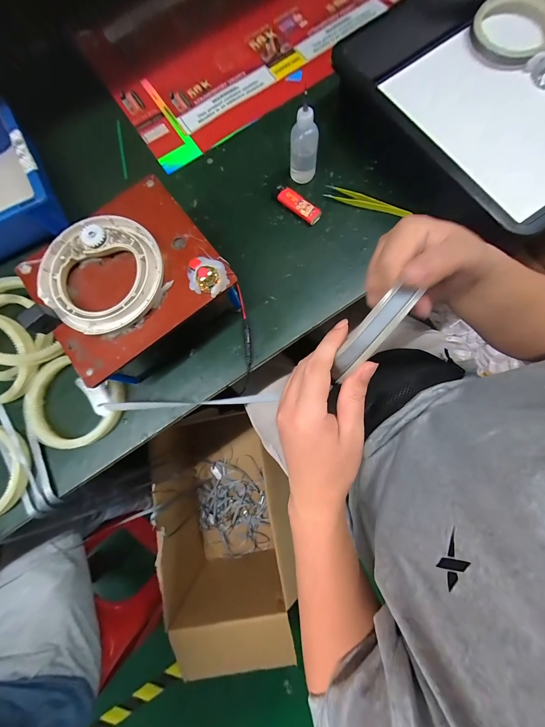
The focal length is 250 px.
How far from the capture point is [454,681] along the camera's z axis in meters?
0.14

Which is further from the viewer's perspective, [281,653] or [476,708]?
[281,653]

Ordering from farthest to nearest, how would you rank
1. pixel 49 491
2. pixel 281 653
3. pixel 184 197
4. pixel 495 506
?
pixel 281 653 > pixel 184 197 > pixel 49 491 > pixel 495 506

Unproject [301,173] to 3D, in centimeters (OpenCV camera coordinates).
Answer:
(4.4, -29.2, 39.0)

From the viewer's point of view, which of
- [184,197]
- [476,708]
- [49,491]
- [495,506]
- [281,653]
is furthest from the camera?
[281,653]

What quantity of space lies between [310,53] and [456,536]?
723 millimetres

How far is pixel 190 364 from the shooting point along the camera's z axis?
362mm

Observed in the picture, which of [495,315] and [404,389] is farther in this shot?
[404,389]

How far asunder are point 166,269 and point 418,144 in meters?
0.34

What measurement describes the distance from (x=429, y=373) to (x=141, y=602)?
37.73 inches

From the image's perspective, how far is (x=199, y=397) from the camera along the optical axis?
1.164ft

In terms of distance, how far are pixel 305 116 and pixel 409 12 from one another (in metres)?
0.26

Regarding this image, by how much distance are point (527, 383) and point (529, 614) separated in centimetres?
20.2

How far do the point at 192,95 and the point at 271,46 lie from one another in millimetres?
164

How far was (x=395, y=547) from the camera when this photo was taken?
0.769 feet

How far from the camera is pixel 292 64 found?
450 millimetres

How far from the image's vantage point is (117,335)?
276 mm

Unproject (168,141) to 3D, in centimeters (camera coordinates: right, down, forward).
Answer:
(-17.7, -37.7, 43.3)

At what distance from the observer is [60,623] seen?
500 mm

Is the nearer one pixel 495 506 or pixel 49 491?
pixel 495 506

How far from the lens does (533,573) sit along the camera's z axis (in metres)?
0.15

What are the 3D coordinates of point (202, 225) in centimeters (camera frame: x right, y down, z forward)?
(-11.0, -21.5, 39.7)

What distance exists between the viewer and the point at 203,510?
3.140ft
